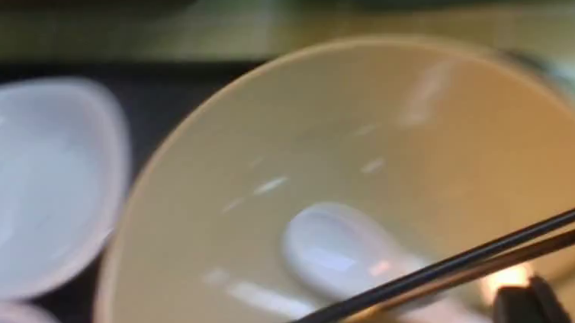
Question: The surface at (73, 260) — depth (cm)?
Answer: Close to 37.8 cm.

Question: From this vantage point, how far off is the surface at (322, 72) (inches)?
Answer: Depth: 12.7 in.

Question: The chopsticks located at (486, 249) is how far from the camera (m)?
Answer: 0.306 m.

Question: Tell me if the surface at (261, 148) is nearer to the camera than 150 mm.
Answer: no

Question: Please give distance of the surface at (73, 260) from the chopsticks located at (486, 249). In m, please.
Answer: Best guess: 0.214 m.

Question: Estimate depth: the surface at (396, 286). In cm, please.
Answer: About 31.7 cm.

